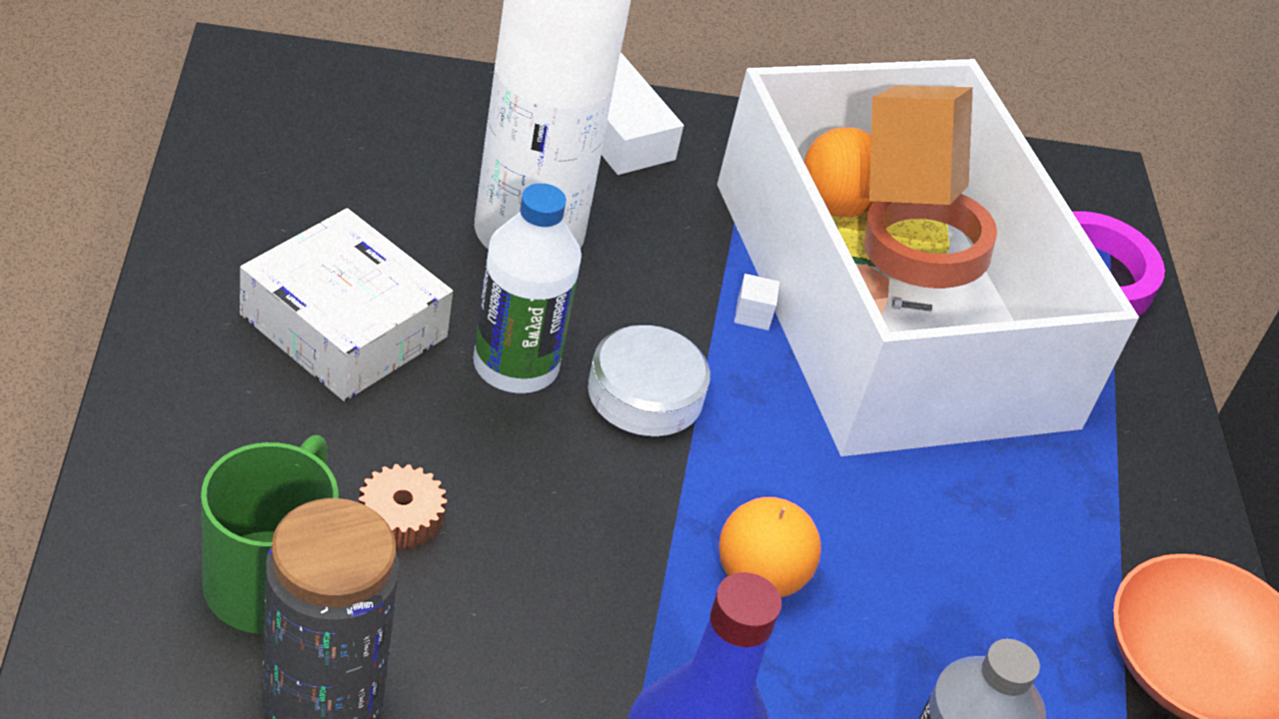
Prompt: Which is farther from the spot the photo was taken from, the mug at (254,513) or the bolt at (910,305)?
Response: The bolt.

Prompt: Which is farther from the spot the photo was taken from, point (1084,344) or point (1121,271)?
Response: Point (1121,271).

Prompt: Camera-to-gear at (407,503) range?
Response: 1.21 m.

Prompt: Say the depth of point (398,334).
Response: 1.27 m.

